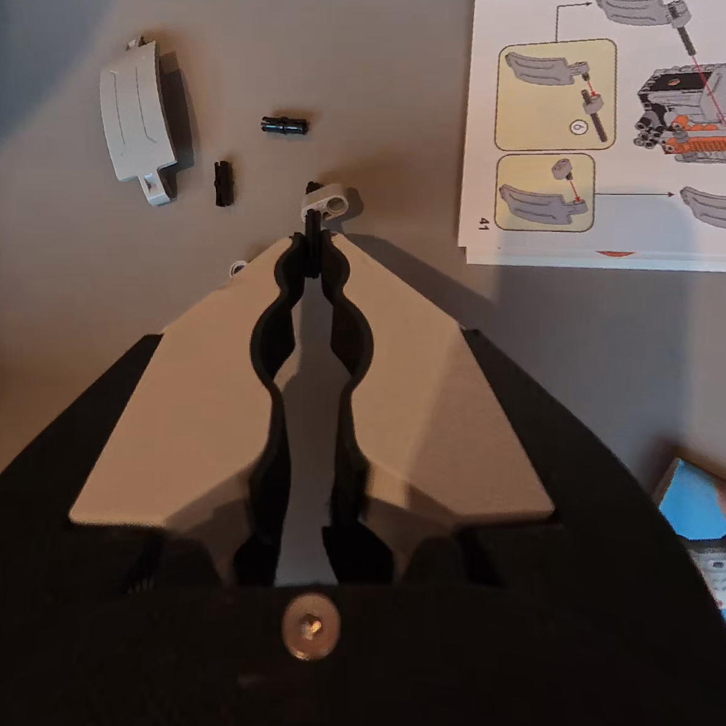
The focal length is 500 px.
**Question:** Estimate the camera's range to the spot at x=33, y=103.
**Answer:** 18.4 centimetres

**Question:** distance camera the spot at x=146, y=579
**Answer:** 6.2 centimetres

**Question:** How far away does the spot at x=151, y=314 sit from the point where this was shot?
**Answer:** 17.2 centimetres

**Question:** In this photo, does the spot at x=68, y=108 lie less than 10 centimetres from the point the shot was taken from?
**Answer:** no

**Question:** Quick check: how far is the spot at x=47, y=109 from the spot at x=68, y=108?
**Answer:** 1.1 centimetres

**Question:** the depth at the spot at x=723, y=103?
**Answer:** 13.9 centimetres

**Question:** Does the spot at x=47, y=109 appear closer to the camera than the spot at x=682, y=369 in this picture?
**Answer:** no

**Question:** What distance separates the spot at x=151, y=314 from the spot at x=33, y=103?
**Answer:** 11.4 centimetres

